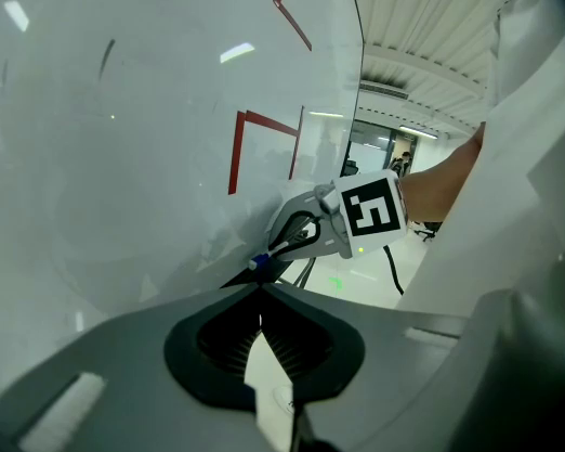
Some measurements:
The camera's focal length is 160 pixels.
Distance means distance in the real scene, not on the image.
Euclidean distance pixel <263, 178> to pixel <391, 204> - 5.8 inches
pixel <379, 94> range from camera - 104.0 inches
pixel <332, 127>–pixel <302, 100> distance - 9.5 inches
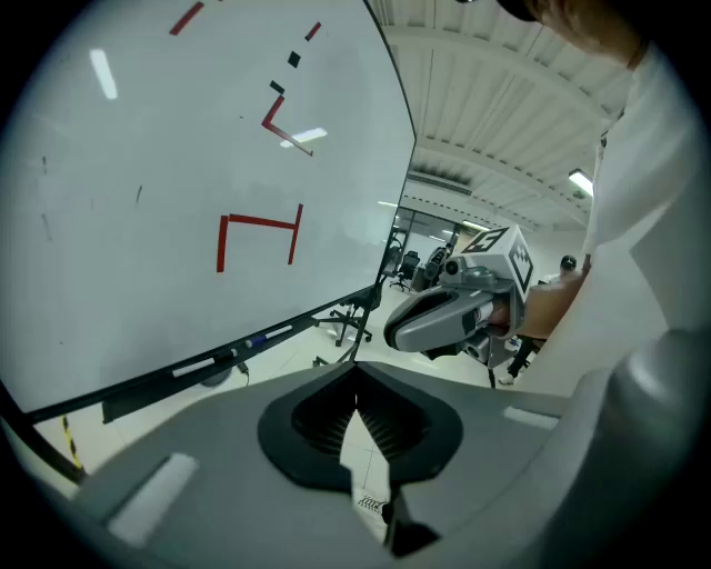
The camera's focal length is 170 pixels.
Euclidean distance pixel <276, 367> to pixel <492, 162> - 155.7 inches
pixel <440, 185> range from camera - 121.7 inches
pixel <440, 185>–pixel <404, 136> distance - 127.8 inches
